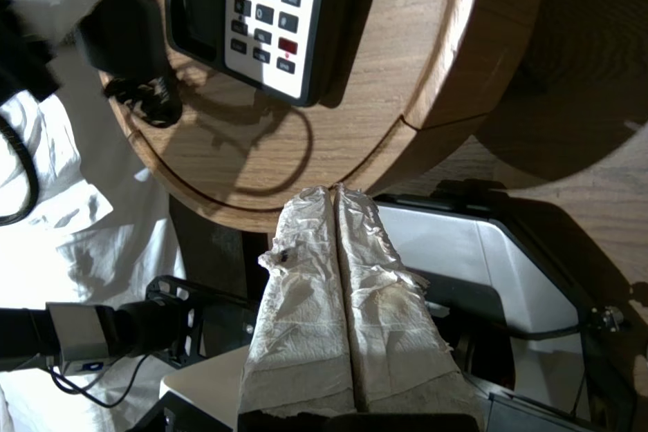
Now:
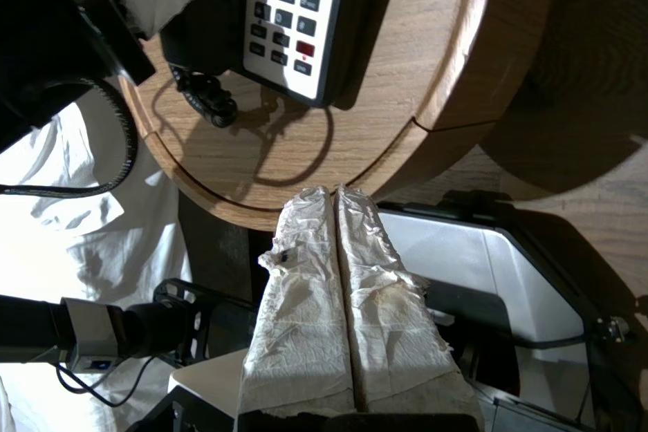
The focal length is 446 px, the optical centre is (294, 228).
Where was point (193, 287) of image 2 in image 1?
[186, 284]
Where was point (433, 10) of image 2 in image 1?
[420, 4]
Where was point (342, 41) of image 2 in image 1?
[326, 37]
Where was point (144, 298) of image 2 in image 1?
[137, 295]
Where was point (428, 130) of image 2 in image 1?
[417, 129]
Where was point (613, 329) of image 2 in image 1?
[608, 319]
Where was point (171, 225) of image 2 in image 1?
[162, 221]
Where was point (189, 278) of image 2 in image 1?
[181, 274]
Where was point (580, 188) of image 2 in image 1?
[574, 175]
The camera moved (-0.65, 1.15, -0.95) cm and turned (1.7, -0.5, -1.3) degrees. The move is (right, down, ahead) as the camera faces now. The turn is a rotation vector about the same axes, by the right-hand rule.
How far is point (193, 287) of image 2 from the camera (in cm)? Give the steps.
Match in image 1: (186, 284)
Lens distortion: small
With the camera's turn undone = (186, 284) rotated by (-1.7, 0.5, 1.3) degrees = (188, 295)
Shift in y = 295 - 287 = 8 px, too small to triangulate
Depth by eye ≈ 75.9 cm
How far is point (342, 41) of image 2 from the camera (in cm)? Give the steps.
Match in image 1: (326, 37)
Lens distortion: small
With the camera's turn undone = (326, 37) rotated by (-1.7, 0.5, 1.3) degrees = (334, 53)
Shift in y = 53 - 41 = 12 px
Pixels from centre = 53 - 228 = -175 px
Depth = (focal length · move down - pixels from centre · move ahead) / shift = (446 · 1.15 - (-175) · (-0.95)) / 12 = (512.9 - 166.25) / 12 = 346.65 / 12 = 28.9 cm
